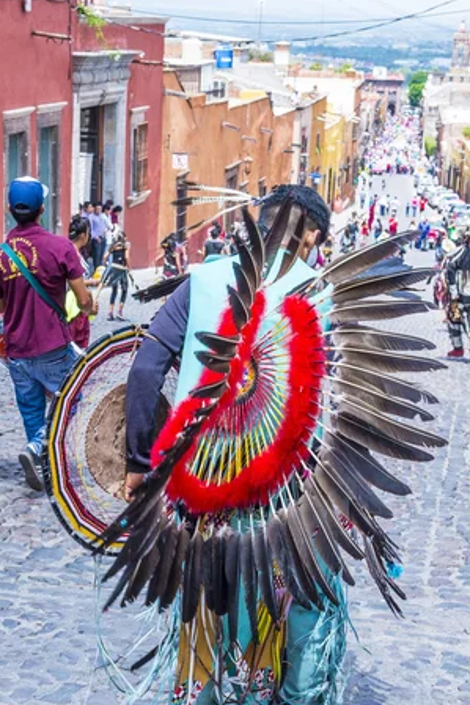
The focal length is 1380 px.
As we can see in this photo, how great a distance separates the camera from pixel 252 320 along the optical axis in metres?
3.34

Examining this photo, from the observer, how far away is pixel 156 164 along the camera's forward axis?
29304 millimetres

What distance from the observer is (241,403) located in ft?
11.0

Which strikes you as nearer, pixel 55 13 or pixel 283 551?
pixel 283 551

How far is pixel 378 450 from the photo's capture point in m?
3.32

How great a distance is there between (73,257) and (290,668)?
3.32m

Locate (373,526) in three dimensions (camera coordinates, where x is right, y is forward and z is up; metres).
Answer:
(0.34, 3.36, -0.43)

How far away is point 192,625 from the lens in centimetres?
349

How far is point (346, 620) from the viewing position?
12.5ft

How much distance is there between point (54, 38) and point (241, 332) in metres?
19.3

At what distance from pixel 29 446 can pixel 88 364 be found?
3.15 m

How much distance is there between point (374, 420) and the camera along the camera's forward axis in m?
3.34

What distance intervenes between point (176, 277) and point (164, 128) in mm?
26723

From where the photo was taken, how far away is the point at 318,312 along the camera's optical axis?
343 cm

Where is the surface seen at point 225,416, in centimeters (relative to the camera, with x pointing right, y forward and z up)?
(-2, 332, -15)

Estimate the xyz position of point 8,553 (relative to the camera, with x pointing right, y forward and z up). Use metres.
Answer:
(-0.97, 5.90, -0.86)

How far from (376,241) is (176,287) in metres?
0.65

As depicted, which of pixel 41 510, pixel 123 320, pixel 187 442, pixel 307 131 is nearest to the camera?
pixel 187 442

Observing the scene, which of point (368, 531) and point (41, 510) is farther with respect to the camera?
point (41, 510)

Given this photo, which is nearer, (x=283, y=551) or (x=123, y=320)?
(x=283, y=551)

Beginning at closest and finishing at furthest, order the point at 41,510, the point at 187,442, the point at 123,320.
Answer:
the point at 187,442 → the point at 41,510 → the point at 123,320

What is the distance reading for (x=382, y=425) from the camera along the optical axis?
3341 mm

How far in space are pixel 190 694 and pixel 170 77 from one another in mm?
27712
